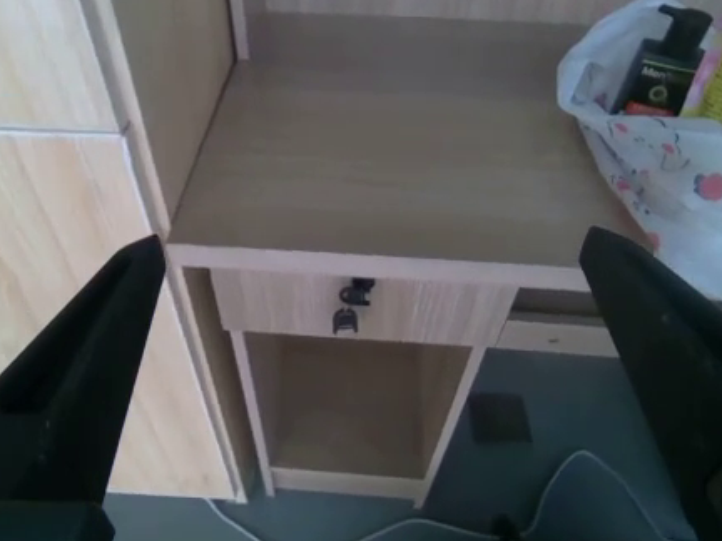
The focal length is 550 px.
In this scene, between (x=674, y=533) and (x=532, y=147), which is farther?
(x=674, y=533)

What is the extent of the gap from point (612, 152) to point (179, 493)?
2.998ft

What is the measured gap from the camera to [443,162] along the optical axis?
549 mm

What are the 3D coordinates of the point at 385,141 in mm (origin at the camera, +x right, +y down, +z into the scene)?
(23, -134, 565)

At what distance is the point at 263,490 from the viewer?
1.041 m

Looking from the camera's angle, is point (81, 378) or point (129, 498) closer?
point (81, 378)

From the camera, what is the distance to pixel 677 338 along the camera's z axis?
0.099 metres

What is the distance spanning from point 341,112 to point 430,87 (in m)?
0.116

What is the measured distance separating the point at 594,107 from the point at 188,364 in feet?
1.644

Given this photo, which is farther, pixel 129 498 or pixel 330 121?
pixel 129 498

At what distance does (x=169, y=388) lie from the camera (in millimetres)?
663

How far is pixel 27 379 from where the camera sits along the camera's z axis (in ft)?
0.270

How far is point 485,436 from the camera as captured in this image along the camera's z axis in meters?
1.104

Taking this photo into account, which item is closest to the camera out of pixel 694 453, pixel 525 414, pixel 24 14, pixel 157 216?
pixel 694 453

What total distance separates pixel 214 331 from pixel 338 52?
0.375m

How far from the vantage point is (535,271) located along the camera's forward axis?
47.1cm

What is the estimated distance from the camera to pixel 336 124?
1.900ft

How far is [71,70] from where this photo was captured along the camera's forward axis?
0.339 meters

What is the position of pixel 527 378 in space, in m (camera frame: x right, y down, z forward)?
(0.355, 0.234, 1.198)

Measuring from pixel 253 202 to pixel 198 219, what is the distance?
0.053 metres

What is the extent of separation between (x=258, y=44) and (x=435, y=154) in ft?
0.952

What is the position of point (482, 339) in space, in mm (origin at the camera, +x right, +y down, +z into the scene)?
(124, 72, 571)

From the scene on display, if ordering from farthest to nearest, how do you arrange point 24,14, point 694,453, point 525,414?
point 525,414 → point 24,14 → point 694,453
